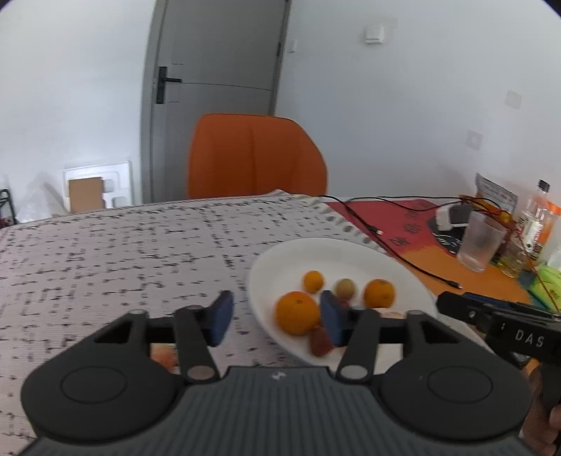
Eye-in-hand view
Of the orange chair located at (255, 158) and the speckled mat located at (105, 253), the lower depth value goes to the speckled mat.
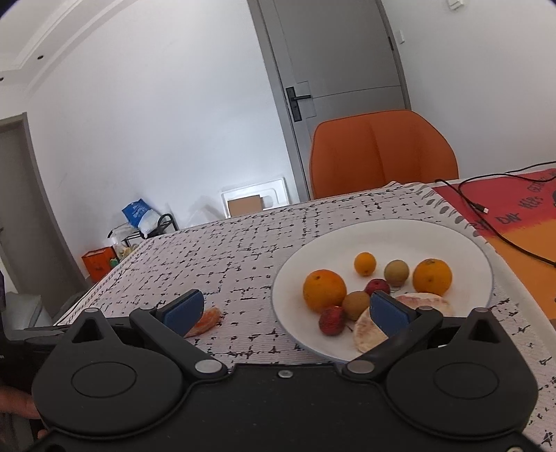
Of the surface at (443, 138) and the shallow white plate located at (348, 243), the lower depth value goes to the shallow white plate located at (348, 243).
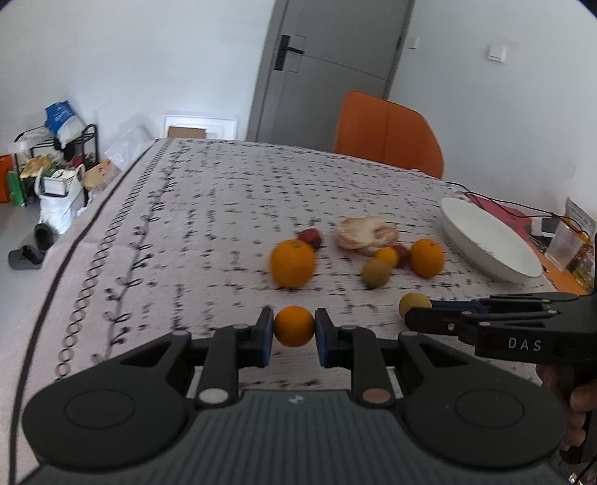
Of the surface at (473, 175) and the surface at (171, 248), the lower depth value goes to the surface at (171, 248).
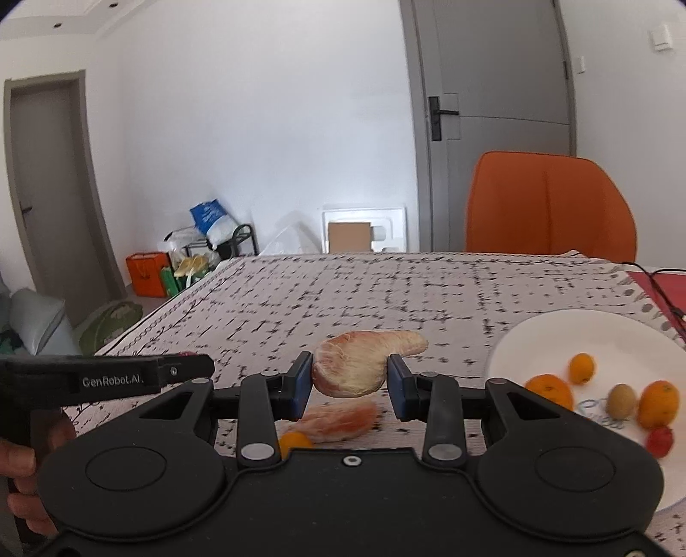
Of the grey door located at (493, 107) and the white plate located at (570, 339), the lower depth value goes to the white plate.
